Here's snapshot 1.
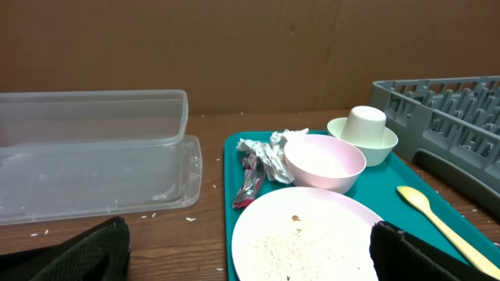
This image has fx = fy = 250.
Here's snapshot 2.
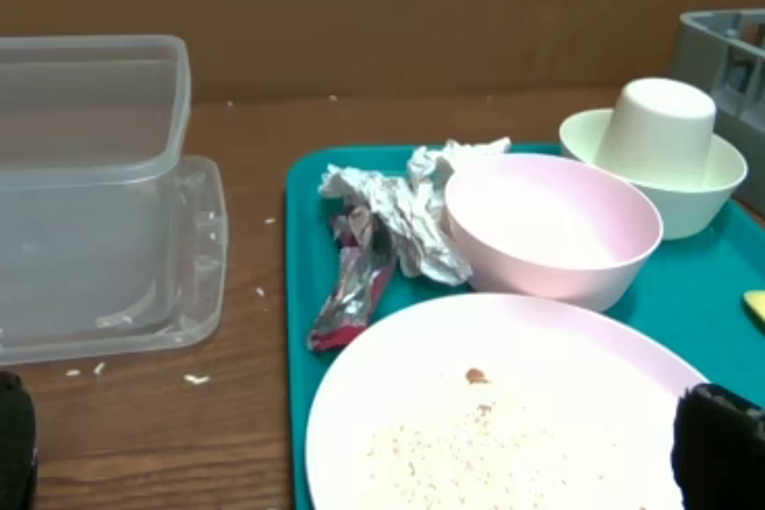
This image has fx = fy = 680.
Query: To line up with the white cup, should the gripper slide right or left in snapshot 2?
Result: Right
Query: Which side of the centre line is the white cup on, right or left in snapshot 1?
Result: Right
